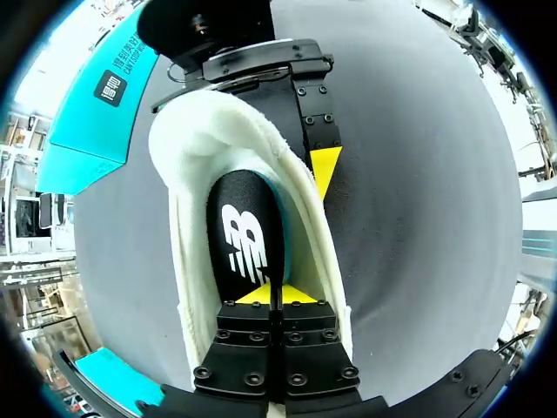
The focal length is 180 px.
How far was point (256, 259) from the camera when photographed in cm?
11.0

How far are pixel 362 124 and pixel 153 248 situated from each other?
261 mm

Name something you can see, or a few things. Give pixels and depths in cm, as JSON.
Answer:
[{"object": "shoe", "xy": [179, 183], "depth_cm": 7.4}, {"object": "black insole", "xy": [248, 234], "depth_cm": 10.9}]

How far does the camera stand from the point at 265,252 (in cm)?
11.0

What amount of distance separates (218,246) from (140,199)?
0.531 feet

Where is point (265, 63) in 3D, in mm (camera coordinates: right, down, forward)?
(-7, -89, 83)

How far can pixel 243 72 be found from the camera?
0.088 meters

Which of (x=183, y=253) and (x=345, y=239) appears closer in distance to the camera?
(x=183, y=253)

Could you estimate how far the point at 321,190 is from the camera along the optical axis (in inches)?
4.43

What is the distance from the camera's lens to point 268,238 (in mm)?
109

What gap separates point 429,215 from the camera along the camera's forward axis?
0.130 meters

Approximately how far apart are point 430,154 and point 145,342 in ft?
1.524

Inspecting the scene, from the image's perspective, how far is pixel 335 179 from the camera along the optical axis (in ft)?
0.483

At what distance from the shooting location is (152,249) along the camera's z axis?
0.593ft

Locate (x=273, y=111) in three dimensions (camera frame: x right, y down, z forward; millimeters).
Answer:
(-3, -98, 159)

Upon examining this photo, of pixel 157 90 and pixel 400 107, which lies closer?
pixel 400 107

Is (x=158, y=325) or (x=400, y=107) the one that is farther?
(x=158, y=325)

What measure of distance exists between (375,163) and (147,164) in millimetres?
257
